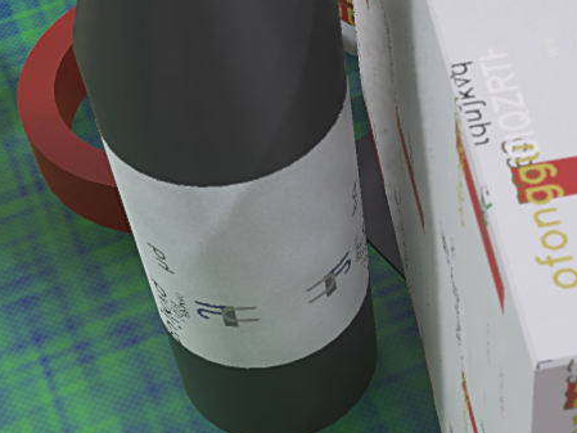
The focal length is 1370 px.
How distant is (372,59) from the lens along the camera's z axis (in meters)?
0.41

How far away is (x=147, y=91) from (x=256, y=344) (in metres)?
0.09

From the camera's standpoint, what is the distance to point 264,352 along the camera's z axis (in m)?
0.36

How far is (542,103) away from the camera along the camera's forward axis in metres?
0.23

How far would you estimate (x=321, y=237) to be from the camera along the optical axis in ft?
1.09

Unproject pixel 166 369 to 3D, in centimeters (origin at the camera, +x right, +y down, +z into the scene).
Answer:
(-3.7, 4.6, 41.5)

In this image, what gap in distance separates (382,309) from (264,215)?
0.371ft

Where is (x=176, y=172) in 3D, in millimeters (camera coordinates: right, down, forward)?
(-25, -10, 304)

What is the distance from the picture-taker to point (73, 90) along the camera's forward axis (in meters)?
0.48

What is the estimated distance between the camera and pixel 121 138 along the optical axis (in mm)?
305

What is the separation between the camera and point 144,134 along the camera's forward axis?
0.976 feet

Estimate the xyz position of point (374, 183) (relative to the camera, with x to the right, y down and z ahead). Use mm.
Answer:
(28, -11, 449)

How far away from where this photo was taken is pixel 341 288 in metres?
0.35

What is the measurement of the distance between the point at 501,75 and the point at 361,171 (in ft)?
0.72

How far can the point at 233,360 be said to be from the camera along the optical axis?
36.3 centimetres
